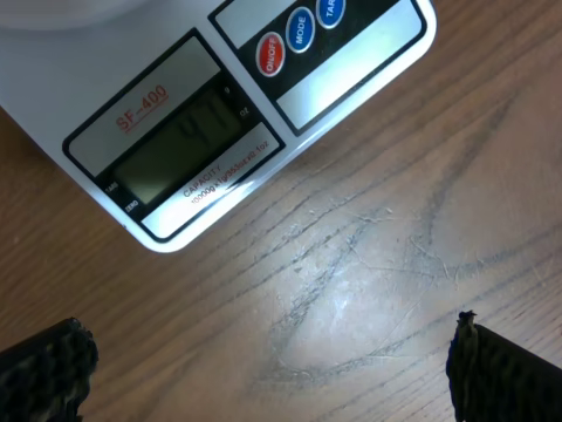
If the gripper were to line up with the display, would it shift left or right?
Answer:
left
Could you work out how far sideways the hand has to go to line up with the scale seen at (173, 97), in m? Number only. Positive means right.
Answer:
-0.037
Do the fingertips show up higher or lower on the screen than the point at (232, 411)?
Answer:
higher
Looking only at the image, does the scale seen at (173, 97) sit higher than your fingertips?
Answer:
yes
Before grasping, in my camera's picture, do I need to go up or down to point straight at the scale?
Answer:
up
